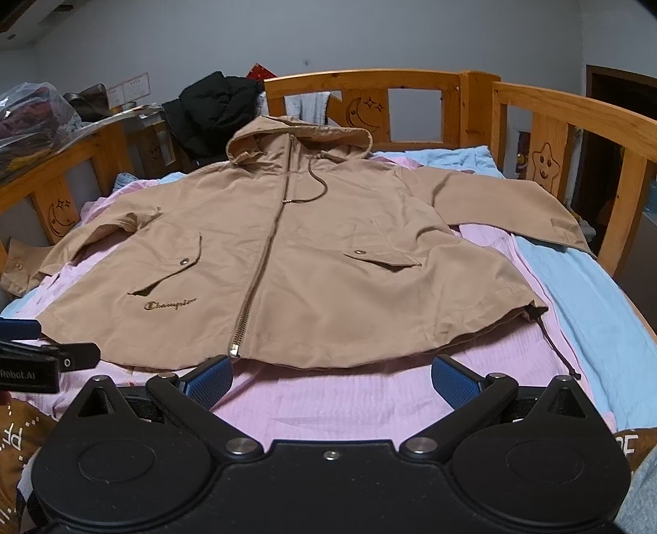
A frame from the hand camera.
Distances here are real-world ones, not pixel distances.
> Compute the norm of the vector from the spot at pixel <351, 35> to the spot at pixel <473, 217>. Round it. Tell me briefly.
roughly 205 centimeters
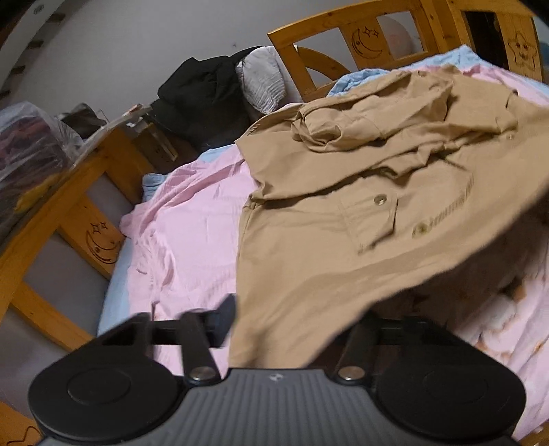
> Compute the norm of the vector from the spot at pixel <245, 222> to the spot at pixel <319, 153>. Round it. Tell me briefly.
roughly 18 centimeters
